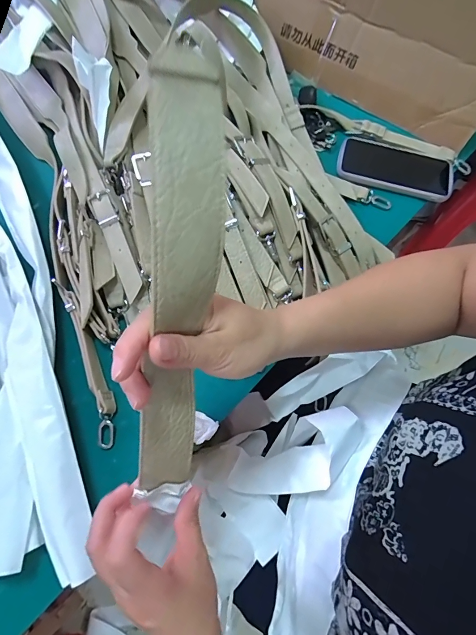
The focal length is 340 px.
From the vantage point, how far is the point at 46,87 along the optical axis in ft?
1.914

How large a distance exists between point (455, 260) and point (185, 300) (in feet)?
0.812

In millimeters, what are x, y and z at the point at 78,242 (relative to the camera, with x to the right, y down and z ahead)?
(-206, -97, 442)

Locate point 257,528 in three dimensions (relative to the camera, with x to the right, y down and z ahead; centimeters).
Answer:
(2.6, 27.4, 44.6)

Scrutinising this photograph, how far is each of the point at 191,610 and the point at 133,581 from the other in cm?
5.7

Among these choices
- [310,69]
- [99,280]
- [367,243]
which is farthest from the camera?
[310,69]

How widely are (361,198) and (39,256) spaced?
442 millimetres

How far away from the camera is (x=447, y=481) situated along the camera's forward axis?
0.695 ft

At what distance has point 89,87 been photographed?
0.483 meters

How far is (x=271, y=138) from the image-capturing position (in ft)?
1.682

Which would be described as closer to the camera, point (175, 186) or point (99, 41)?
point (175, 186)

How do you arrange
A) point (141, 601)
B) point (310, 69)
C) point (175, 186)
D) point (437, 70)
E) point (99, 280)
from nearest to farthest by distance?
point (175, 186)
point (141, 601)
point (99, 280)
point (437, 70)
point (310, 69)

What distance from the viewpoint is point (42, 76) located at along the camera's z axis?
1.964ft

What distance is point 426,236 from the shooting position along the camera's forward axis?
3.876ft

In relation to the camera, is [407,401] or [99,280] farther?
[407,401]

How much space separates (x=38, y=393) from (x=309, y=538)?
34.7 cm

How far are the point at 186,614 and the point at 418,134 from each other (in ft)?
2.315

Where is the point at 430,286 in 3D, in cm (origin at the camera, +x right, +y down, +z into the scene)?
(16.5, -2.6, 29.5)

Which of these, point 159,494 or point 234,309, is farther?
point 159,494

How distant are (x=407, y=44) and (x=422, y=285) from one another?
46.6 centimetres

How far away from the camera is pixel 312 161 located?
1.608ft

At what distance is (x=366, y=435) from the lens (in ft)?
1.424

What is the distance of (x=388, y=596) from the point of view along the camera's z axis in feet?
0.669
